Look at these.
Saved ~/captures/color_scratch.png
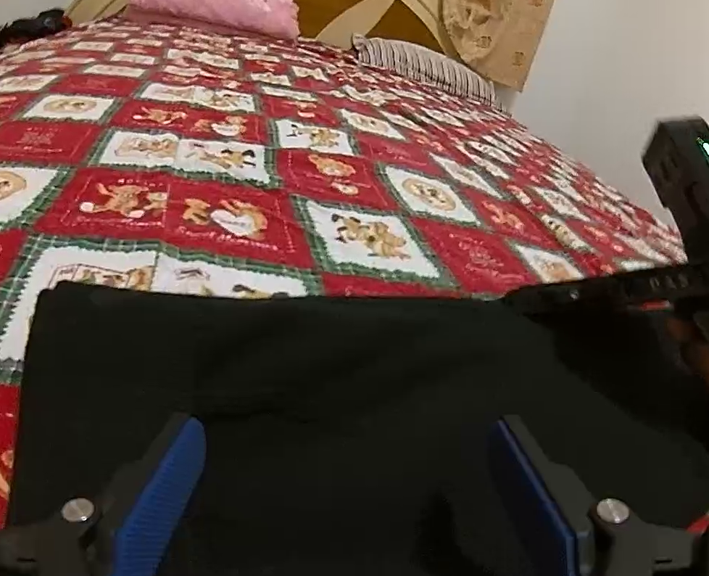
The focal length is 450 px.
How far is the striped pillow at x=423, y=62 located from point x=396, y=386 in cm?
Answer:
approximately 165.4 centimeters
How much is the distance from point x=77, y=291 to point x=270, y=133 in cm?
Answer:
approximately 30.9 centimeters
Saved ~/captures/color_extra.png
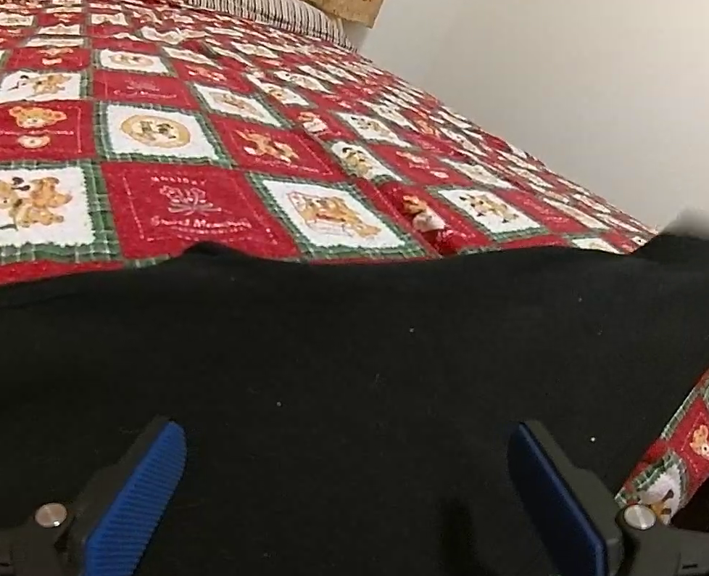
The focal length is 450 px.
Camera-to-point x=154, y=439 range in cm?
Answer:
approximately 9.1 centimeters
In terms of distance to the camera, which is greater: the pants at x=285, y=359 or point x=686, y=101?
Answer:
point x=686, y=101
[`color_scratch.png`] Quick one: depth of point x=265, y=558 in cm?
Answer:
approximately 9.5 centimeters
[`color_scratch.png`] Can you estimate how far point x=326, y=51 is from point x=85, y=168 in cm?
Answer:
approximately 135.4 centimeters
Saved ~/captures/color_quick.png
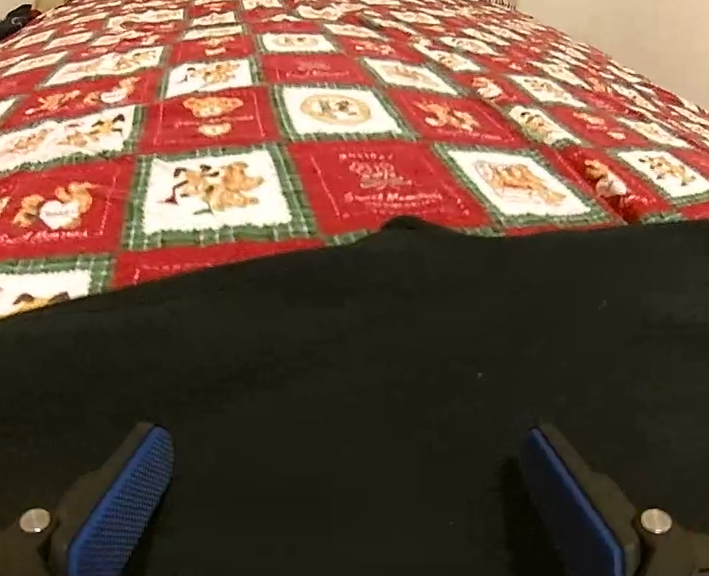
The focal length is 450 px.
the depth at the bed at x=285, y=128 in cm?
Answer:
approximately 28.1 centimeters
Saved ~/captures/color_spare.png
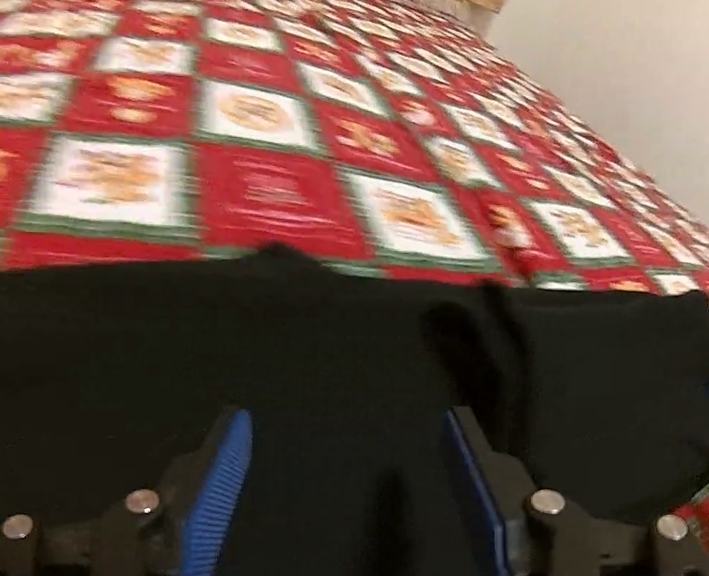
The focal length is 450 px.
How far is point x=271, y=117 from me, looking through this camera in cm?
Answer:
approximately 30.4 centimeters
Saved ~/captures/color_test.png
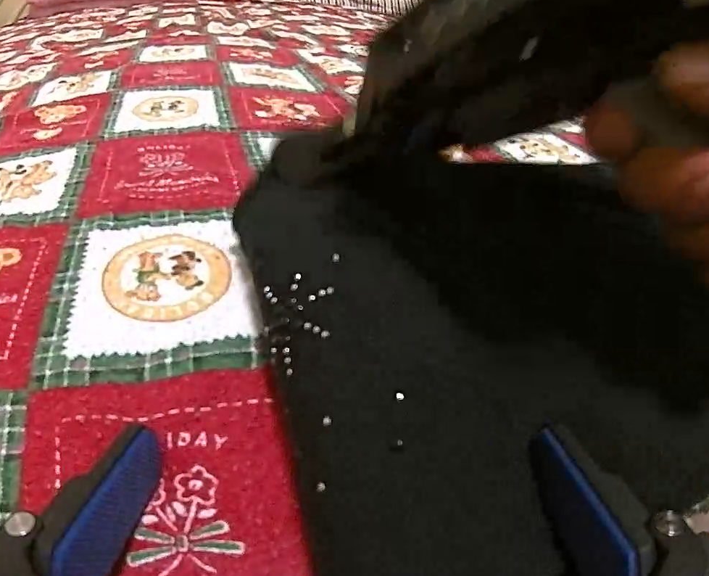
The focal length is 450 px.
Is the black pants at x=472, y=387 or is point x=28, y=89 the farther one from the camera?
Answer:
point x=28, y=89
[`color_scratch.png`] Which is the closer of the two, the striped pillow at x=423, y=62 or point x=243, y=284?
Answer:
point x=243, y=284
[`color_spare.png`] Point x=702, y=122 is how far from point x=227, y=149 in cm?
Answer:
approximately 184.9 centimeters
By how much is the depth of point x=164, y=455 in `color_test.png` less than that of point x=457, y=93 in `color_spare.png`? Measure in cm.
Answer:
43.9 centimeters
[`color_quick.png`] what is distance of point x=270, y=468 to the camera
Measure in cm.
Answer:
approximately 11.1 centimeters
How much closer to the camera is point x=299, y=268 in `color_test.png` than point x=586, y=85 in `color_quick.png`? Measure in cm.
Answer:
38.3 centimeters
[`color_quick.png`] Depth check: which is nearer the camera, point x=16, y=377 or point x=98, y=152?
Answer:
point x=16, y=377
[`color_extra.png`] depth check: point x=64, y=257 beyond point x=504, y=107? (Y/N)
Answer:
N
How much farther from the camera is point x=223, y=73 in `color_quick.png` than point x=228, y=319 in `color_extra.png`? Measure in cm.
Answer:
20.1 centimeters
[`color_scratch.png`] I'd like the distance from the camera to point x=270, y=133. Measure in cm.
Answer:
approximately 40.5 centimeters
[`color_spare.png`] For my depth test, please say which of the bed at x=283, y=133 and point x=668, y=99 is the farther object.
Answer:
point x=668, y=99
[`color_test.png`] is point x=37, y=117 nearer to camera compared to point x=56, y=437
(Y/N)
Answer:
N
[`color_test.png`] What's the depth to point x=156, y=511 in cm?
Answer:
approximately 9.0 centimeters
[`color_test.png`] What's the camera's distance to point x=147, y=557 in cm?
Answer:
approximately 8.0 centimeters
